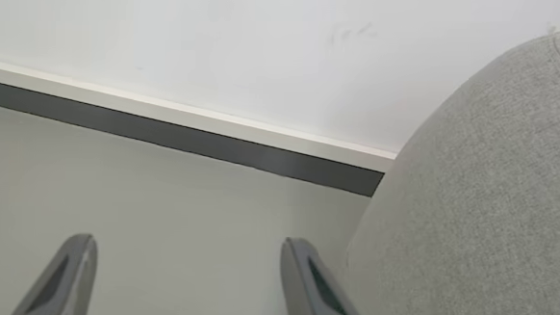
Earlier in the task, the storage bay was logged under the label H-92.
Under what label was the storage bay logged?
The storage bay was logged under the label H-92.
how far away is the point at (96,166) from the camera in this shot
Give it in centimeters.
I'd say 59.1 cm.
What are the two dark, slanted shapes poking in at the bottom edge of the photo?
They are the fingers of the gripper.
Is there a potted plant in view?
No, there isn't.
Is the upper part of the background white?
Yes, it is.
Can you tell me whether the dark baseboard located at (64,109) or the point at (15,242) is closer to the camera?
The point at (15,242).
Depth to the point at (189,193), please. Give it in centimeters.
59.5 cm or so.
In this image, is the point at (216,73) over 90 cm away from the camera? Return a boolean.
false
